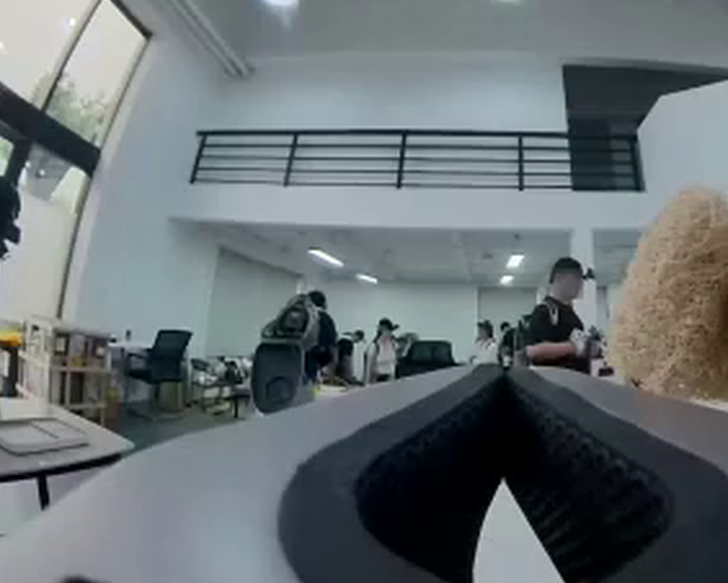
Tell me how much more distant the point at (151, 174) is than the loofah scrubber at (708, 295). Give it in m. Answer in a sentence.
It's 4.53 meters deeper.
Checking: how far is the point at (424, 202) from my camera right now? Give it in m. Tell me briefly.
Approximately 4.34 meters.
Find which of the point at (370, 295) and the point at (496, 166) lies farther from the camera. Answer in a sentence.
The farther one is the point at (370, 295).
